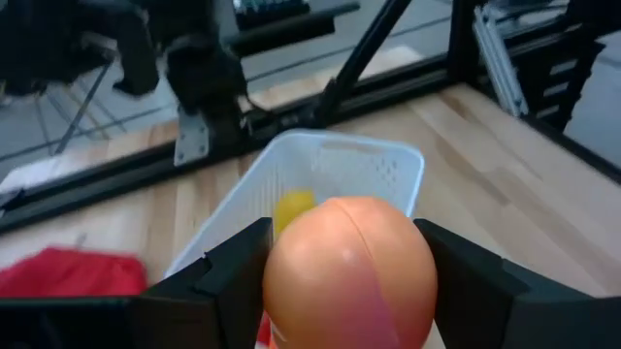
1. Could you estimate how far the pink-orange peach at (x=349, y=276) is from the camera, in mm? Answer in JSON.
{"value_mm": 73}
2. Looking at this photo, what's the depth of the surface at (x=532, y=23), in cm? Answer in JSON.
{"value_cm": 51.1}
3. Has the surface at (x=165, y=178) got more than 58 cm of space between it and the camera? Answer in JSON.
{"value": false}
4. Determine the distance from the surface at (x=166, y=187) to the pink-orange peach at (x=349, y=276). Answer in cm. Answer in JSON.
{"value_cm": 42.3}
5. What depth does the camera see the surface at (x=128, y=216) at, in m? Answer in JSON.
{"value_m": 0.410}
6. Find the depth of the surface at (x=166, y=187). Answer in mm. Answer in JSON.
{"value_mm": 438}
